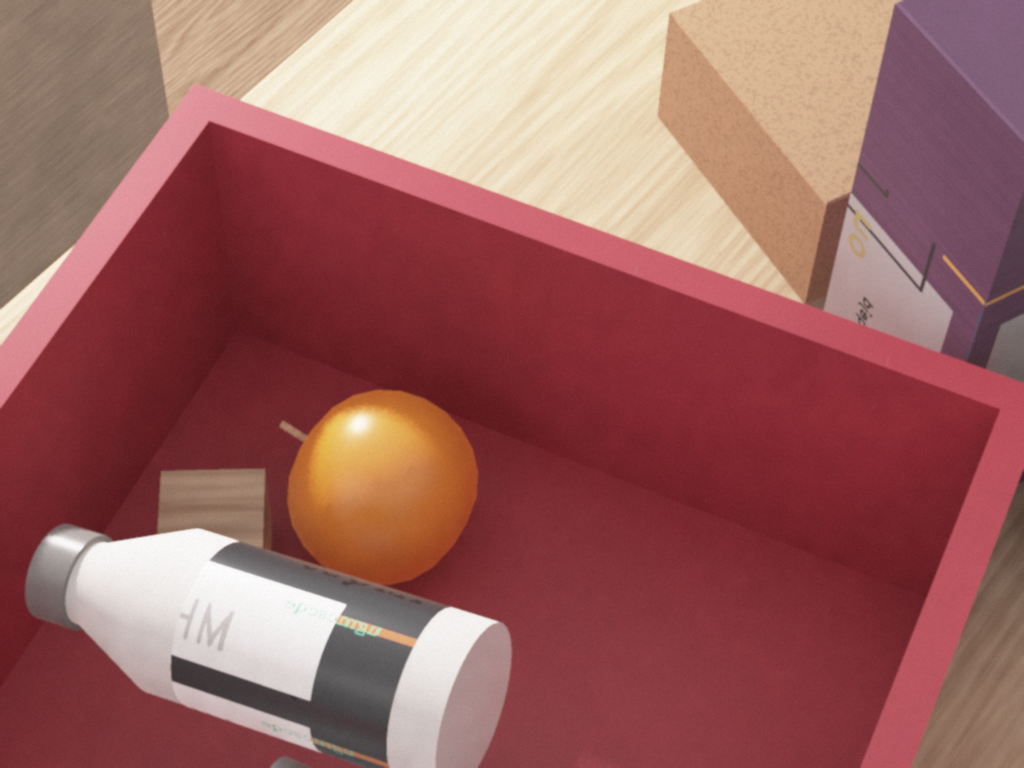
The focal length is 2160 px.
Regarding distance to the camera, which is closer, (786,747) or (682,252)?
(786,747)

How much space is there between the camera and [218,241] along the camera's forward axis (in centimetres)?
76.7

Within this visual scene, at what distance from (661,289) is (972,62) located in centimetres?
12.4

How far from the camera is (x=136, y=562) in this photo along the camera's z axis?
0.633 metres

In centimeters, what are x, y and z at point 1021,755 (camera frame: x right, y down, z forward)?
(17.1, 12.5, 72.5)

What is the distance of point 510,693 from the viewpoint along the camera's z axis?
2.396 ft

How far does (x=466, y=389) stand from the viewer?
779mm

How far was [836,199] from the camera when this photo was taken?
786mm

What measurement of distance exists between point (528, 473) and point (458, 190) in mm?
125

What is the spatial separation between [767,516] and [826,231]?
11.4 centimetres

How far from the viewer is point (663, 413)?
2.421 ft

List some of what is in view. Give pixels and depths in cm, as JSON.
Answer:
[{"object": "bottle", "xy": [282, 644], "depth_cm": 60.8}]

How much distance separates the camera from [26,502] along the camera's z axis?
0.693m

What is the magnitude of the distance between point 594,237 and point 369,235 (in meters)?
0.083

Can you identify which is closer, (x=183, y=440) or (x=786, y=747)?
(x=786, y=747)

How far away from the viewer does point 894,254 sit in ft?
2.287

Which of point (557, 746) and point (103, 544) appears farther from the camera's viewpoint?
point (557, 746)

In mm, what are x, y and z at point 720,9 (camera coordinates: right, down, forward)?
(81, -146, 840)
